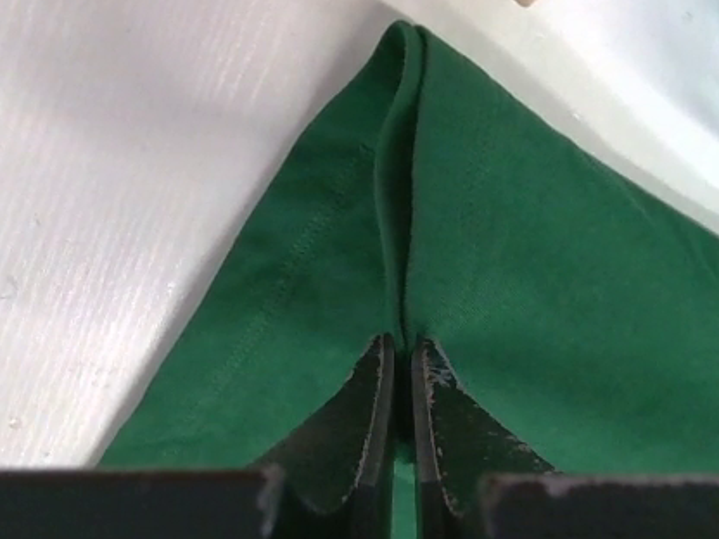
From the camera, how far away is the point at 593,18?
20.3 cm

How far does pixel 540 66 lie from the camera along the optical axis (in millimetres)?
205

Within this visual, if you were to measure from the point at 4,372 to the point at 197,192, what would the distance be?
7.9 cm

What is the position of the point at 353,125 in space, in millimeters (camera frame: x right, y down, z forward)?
(-1, -41, 196)

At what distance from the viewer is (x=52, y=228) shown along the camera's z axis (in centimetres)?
19.6

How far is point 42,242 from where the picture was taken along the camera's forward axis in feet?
0.65

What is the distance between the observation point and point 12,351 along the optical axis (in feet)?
0.67

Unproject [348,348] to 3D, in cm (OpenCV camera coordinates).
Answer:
(-0.3, 2.4, 21.1)

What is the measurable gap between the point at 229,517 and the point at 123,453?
0.671ft

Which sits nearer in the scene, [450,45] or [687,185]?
[450,45]

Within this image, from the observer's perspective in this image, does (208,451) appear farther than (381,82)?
Yes

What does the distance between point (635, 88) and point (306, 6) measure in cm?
10.7

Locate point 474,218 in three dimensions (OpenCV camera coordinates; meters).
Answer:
(0.033, -0.015, 0.194)

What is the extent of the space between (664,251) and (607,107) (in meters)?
0.05

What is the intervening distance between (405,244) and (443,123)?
0.04 m

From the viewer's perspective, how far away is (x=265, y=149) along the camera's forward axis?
0.20 m

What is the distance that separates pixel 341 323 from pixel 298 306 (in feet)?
0.05

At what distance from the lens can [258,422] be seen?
8.65 inches

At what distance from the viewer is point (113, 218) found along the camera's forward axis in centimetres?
19.8

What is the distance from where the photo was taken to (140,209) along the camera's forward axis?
0.20m

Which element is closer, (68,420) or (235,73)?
(235,73)
